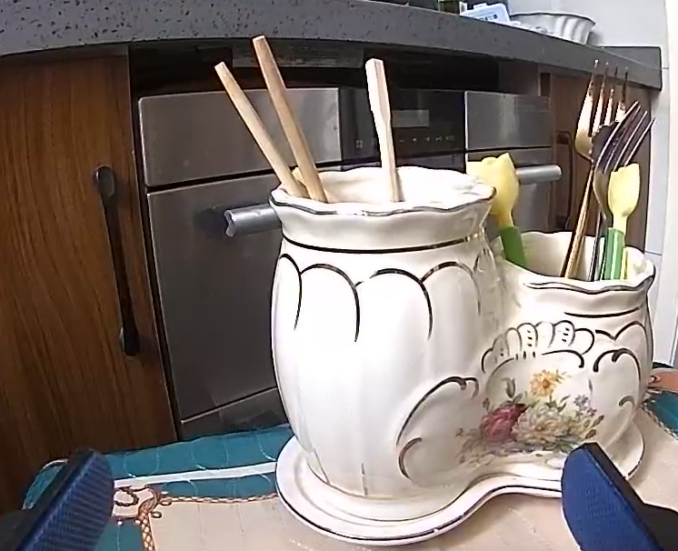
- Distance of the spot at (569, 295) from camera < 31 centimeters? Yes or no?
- yes
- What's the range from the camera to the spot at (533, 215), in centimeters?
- Close to 77.7 centimeters.
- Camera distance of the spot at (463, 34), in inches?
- The depth is 22.9 inches.
